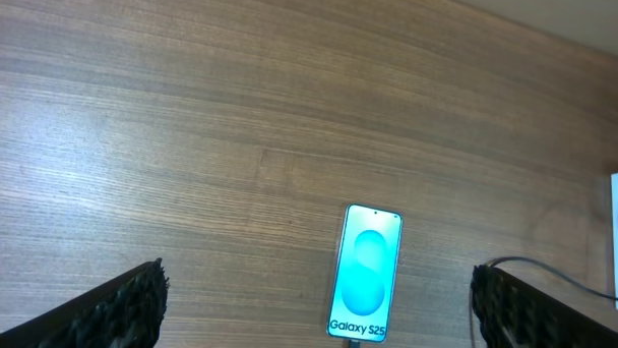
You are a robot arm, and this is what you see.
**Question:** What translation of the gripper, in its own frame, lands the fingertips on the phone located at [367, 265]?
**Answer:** 4.7 centimeters right, 19.5 centimeters down, 21.8 centimeters forward

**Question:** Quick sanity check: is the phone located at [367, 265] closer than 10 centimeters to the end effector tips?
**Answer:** no

